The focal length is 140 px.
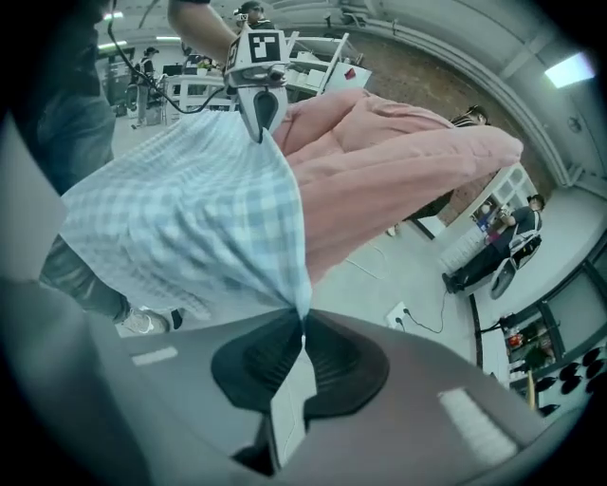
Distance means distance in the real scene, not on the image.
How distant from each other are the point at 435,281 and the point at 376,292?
1126 millimetres

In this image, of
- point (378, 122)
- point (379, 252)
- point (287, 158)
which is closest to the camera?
point (378, 122)

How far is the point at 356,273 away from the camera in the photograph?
0.98m

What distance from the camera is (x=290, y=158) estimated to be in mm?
488

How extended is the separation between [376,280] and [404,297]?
319 millimetres

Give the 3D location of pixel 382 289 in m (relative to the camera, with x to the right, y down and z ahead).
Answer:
(0.577, 0.386, 0.974)

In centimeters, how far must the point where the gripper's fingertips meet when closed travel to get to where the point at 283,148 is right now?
57.2

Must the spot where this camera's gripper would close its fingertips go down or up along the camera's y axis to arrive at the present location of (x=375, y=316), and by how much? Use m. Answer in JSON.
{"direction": "down", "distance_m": 0.455}

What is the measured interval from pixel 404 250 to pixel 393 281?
0.60m

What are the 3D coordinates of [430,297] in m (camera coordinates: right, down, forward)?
(1.244, 0.599, 1.109)

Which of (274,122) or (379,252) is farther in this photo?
(379,252)

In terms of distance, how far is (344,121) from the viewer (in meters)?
0.40

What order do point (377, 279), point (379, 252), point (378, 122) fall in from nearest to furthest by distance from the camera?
point (378, 122)
point (377, 279)
point (379, 252)

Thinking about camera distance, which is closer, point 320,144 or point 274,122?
point 274,122

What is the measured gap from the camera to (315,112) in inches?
16.83

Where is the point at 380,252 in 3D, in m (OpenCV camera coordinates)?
(0.697, 0.139, 1.248)

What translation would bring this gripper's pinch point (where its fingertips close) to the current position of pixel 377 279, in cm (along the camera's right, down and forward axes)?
(56.3, 26.9, 91.4)

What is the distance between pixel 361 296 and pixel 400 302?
1.283 feet

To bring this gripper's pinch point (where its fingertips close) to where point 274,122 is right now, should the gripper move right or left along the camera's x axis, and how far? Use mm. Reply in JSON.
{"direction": "left", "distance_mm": 54}

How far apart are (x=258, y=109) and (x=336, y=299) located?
0.89 metres

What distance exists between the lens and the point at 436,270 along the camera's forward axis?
149.9cm

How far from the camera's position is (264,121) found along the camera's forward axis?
225mm

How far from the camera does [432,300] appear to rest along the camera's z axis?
1.09 metres

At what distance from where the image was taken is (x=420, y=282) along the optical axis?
119.8 centimetres

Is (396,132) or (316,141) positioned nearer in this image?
(396,132)

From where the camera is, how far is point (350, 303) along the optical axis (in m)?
0.82

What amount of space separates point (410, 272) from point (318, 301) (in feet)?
3.54
